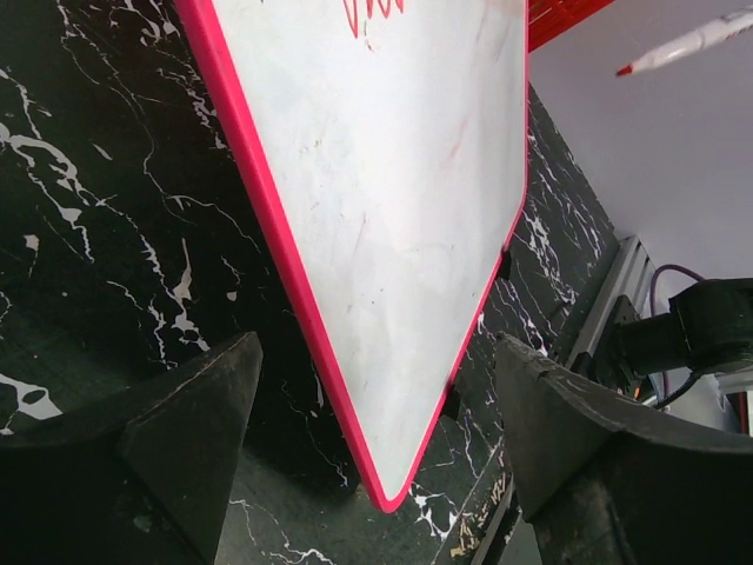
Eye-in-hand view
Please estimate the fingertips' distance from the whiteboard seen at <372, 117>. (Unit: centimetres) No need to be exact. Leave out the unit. 8
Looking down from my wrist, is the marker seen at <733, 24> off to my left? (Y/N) N.
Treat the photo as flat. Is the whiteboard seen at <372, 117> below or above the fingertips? Above.
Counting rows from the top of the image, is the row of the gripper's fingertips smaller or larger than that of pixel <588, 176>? Larger.
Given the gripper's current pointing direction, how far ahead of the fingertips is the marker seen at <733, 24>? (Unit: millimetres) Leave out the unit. 131
